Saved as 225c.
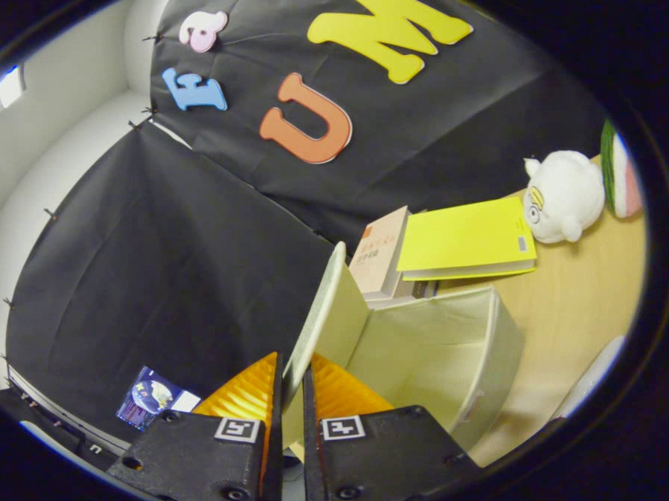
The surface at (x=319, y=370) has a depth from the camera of 11 cm.
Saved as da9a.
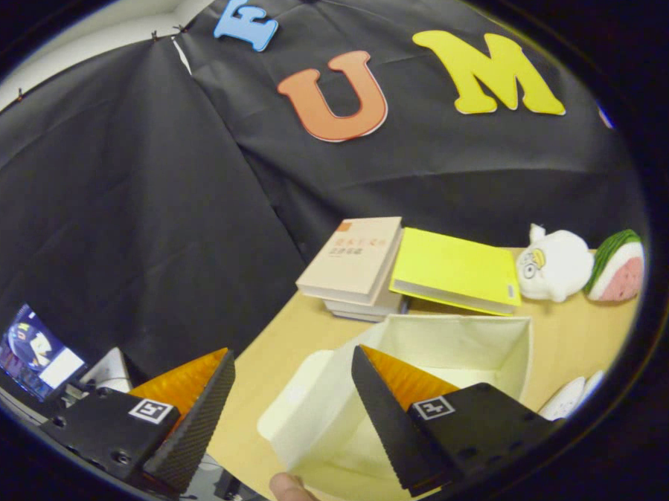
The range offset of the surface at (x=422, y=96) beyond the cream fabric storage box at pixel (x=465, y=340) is 18 cm.
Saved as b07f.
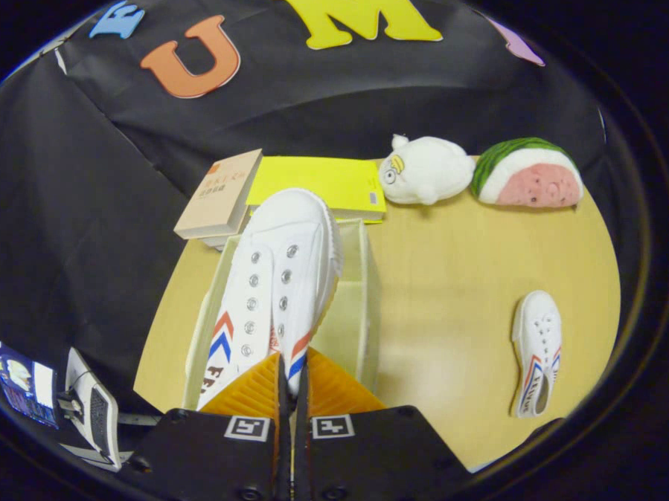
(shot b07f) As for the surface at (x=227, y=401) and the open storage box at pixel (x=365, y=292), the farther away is the open storage box at pixel (x=365, y=292).
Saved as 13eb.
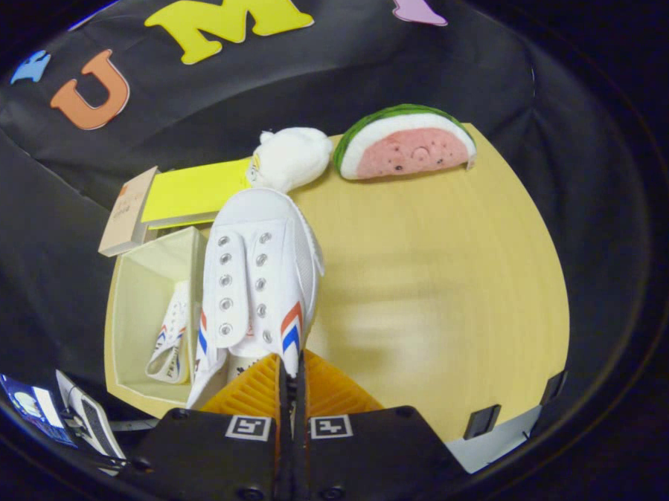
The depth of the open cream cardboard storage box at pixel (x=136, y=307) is 31 cm.
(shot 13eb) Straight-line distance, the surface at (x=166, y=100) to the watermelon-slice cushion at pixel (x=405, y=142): 62 cm.
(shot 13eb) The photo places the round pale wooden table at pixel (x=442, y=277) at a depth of 37 cm.
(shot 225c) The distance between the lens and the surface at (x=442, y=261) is 40 cm.
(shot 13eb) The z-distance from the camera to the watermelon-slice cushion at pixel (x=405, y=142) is 38 cm.
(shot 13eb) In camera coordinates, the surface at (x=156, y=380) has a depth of 27 cm.
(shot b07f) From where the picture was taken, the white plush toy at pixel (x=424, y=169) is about 39 cm away.
